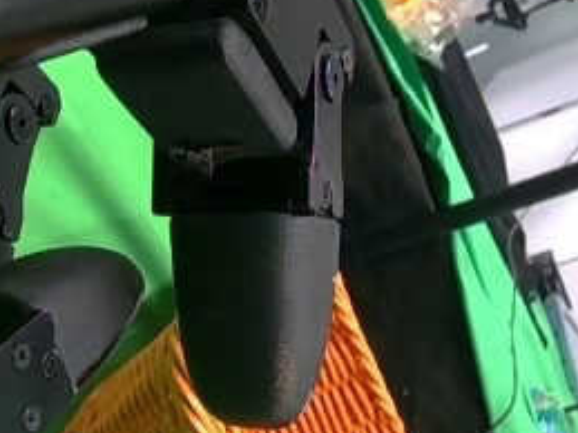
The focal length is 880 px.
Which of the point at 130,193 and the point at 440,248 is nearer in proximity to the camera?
the point at 130,193

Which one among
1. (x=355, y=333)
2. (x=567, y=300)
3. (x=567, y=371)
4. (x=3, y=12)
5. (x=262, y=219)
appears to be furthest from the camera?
(x=567, y=300)

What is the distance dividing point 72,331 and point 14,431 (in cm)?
1.8

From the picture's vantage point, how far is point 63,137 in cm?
40.4

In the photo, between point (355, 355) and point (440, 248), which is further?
point (440, 248)

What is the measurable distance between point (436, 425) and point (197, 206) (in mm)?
865

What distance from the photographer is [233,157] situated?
0.13 metres

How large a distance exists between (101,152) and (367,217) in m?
0.50

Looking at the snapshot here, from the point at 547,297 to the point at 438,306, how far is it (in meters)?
0.91

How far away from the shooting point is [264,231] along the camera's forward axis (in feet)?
0.41

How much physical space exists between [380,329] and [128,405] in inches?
26.26

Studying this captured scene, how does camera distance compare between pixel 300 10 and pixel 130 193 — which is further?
pixel 130 193

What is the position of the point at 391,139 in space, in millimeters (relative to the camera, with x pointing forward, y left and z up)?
(882, -100, 76)

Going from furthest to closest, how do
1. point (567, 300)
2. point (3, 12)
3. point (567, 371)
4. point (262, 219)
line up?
point (567, 300)
point (567, 371)
point (262, 219)
point (3, 12)

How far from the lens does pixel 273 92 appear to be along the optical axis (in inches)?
4.85

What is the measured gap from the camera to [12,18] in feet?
0.23

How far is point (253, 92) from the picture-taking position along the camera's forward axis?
118 millimetres

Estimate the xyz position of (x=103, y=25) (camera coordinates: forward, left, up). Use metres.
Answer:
(0.084, 0.018, 0.018)

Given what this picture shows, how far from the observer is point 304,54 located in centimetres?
12.9

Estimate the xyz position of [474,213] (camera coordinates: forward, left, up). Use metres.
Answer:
(0.871, -0.178, 0.003)

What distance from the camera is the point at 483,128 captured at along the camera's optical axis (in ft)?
4.48

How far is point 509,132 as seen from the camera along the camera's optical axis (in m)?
2.01
